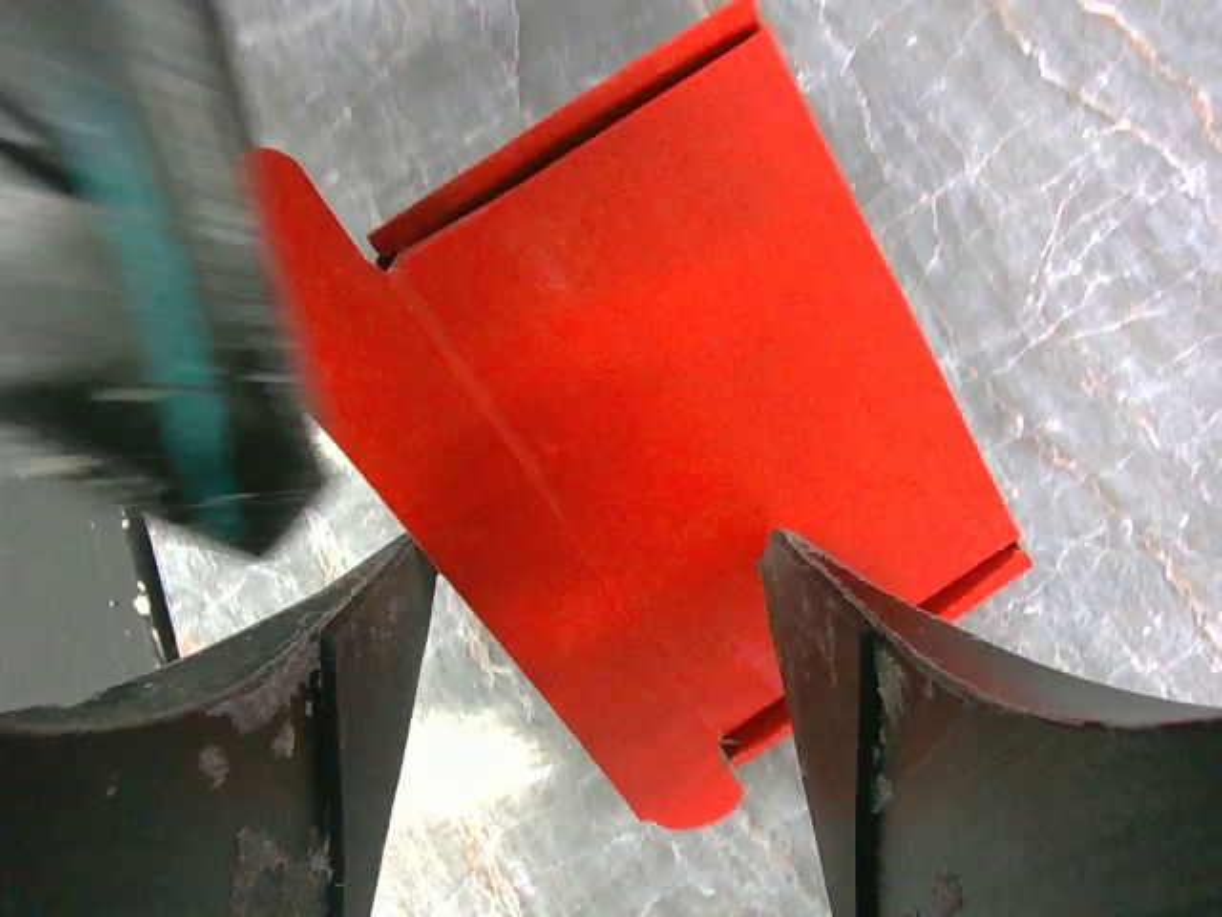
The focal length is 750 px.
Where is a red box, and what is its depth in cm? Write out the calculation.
Location: (634, 352)
Opposite edges: (409, 526), (892, 281)
Size in pixels = sqrt((892 - 409)^2 + (526 - 281)^2) = 542 px
Actual size ≈ 10.4 cm
Depth = focal length * actual size / size in pixels = 750 * 10.4 / 542 = 14.4 cm
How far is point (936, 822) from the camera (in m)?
0.075
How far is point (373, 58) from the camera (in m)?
0.198
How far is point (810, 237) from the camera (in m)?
0.140
